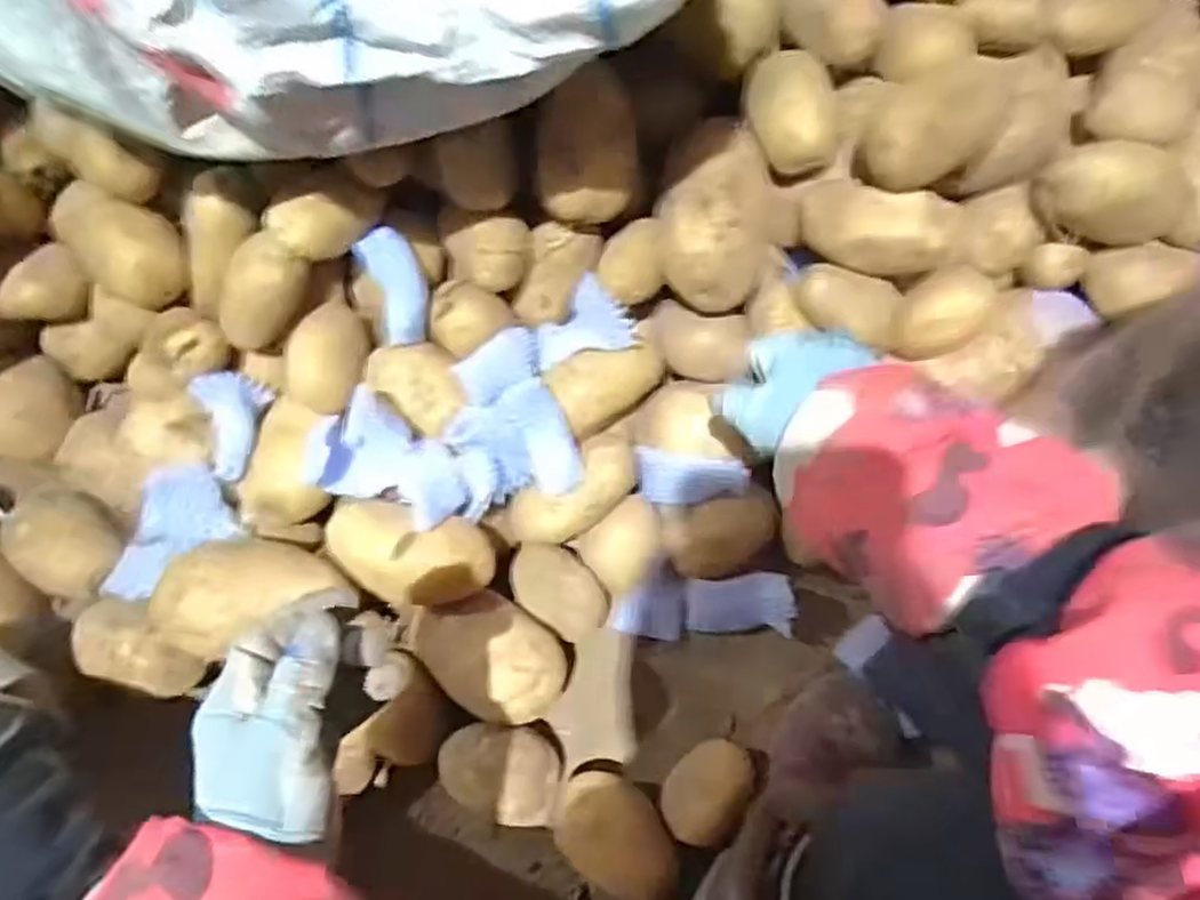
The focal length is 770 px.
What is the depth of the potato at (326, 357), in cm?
63.9
